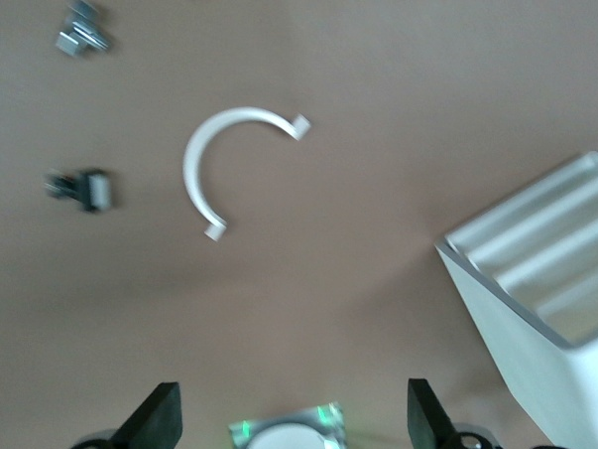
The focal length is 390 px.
* **in-hand camera vertical offset from the tool axis to the white curved strip near x=228, y=118:** up: 18.8 cm
* **the white curved strip near x=228, y=118 distance along gripper axis:** 32.9 cm
* **the white curved strip near x=228, y=118 L-R distance from jaws:** left: 10.4 cm
